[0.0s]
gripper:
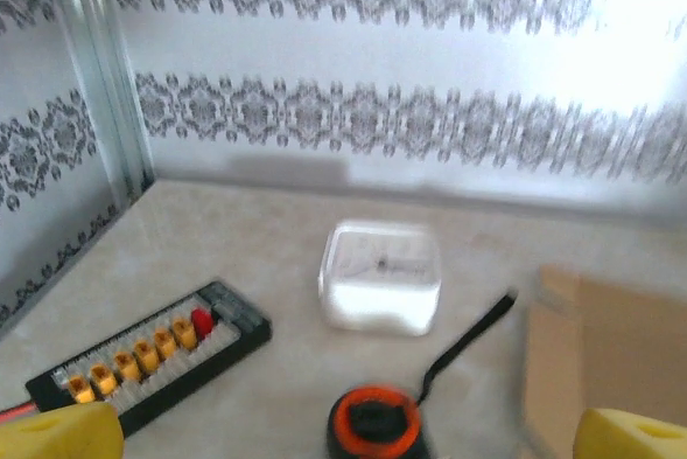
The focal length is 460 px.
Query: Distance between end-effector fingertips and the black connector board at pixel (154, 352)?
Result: 244 millimeters
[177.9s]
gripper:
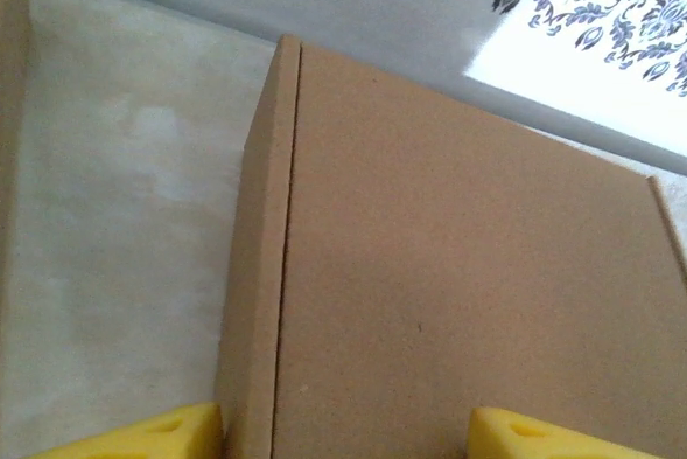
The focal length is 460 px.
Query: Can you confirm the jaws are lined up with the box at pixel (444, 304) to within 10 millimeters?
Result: no
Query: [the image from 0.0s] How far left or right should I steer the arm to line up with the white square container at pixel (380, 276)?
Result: 25 millimeters to the right
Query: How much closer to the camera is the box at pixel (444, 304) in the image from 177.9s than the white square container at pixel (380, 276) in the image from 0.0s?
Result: 237 millimeters
